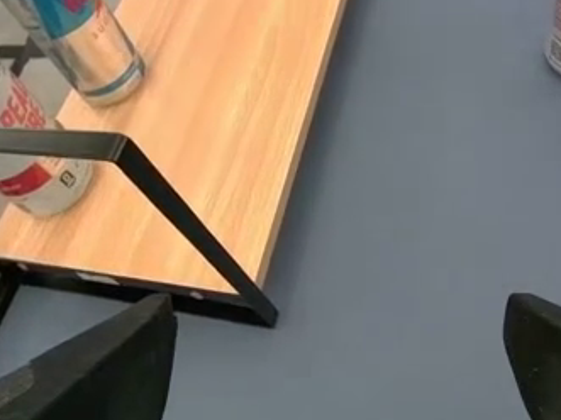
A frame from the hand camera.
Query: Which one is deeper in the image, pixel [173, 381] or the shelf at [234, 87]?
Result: The shelf at [234, 87].
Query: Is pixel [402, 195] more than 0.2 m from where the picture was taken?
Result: Yes.
